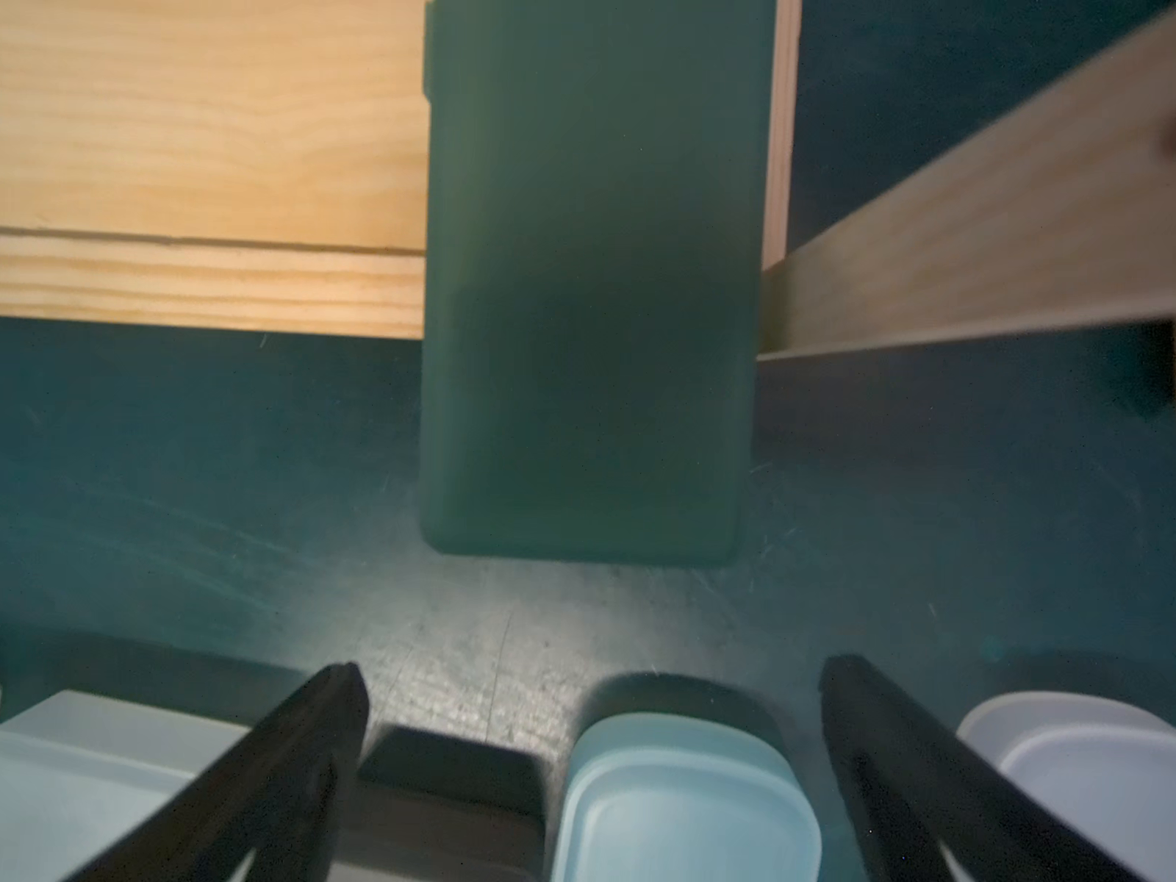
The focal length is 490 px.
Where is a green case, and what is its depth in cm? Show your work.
Position in the image: (601, 105)
Opposite edges: (426, 271), (758, 283)
Size in the image = √((758 − 426)² + (283 − 271)²) = 332 px
Physical size ≈ 6.9 cm
Depth = focal length × physical size ÷ size in the image = 490 × 6.9 ÷ 332 = 10.2 cm
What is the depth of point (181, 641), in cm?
15.3
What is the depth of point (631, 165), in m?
0.101
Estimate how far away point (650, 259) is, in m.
0.102
